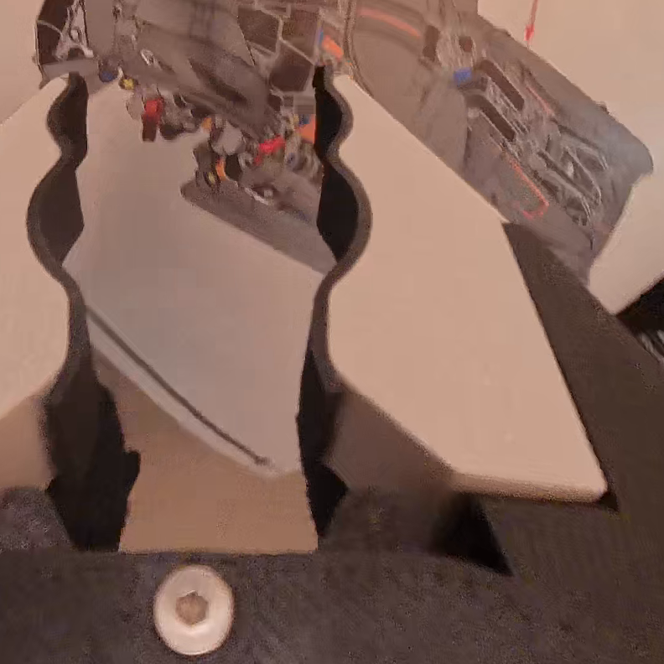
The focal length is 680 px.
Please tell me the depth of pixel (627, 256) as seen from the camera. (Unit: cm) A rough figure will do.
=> roughly 22 cm
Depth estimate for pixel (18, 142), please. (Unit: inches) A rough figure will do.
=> roughly 4 in
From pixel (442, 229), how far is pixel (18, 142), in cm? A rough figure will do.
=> roughly 6 cm
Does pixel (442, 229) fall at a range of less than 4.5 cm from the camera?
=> no
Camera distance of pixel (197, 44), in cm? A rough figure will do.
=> roughly 16 cm
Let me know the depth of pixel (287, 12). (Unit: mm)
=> roughly 158 mm
